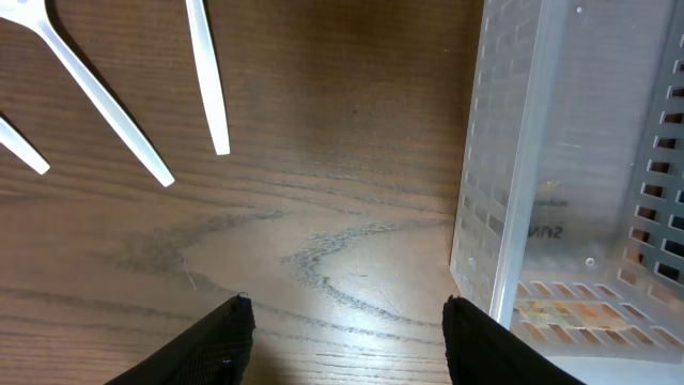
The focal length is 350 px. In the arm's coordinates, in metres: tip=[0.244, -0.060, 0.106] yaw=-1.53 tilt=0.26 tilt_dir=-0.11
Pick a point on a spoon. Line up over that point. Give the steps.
Spoon: at (13, 139)
Spot straight below the gripper: (335, 210)
Gap right in the picture ~ -0.185 m
Gap up in the picture ~ 0.042 m
Picture right, in the arm's axes = (cos(yaw), sin(yaw)) = (cos(-1.53), sin(-1.53)) = (0.041, -0.999)
Picture up, in the arm's axes = (-sin(yaw), cos(yaw)) = (0.999, 0.041)
Move = gap right * picture right + gap up * picture up = -0.185 * (0.041, -0.999) + 0.042 * (0.999, 0.041) = (0.034, 0.187) m
Target = tip + move = (0.244, -0.060) + (0.034, 0.187) = (0.278, 0.127) m
Distance to move = sqrt(0.034**2 + 0.187**2) = 0.190 m
Lined up already (within 0.02 m)? 0.190 >= 0.02, so no
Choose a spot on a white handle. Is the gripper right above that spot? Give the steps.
White handle: at (203, 47)
Spot straight below the gripper: (335, 210)
Gap right in the picture ~ -0.073 m
Gap up in the picture ~ 0.092 m
Picture right, in the arm's axes = (cos(yaw), sin(yaw)) = (cos(-1.53), sin(-1.53)) = (0.041, -0.999)
Picture up, in the arm's axes = (-sin(yaw), cos(yaw)) = (0.999, 0.041)
Move = gap right * picture right + gap up * picture up = -0.073 * (0.041, -0.999) + 0.092 * (0.999, 0.041) = (0.089, 0.077) m
Target = tip + move = (0.244, -0.060) + (0.089, 0.077) = (0.333, 0.017) m
Distance to move = sqrt(0.089**2 + 0.077**2) = 0.118 m
Lined up (within 0.02 m)? 0.118 >= 0.02, so no
